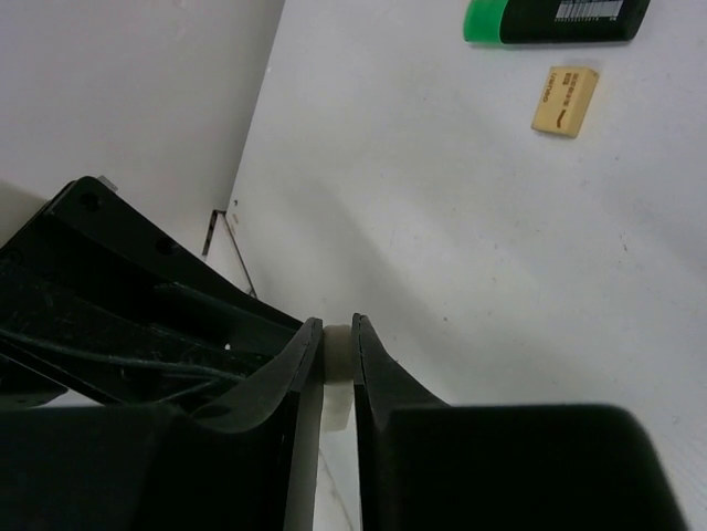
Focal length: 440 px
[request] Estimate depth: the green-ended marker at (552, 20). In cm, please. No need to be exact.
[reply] 22 centimeters
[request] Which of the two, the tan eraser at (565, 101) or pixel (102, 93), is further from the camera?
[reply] Pixel (102, 93)
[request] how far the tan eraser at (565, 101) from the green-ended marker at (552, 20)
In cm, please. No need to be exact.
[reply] 4 centimeters
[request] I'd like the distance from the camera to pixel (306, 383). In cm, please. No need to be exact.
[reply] 9 centimeters
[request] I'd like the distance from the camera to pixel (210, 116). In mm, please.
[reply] 639 millimeters
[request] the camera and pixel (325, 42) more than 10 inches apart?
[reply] Yes
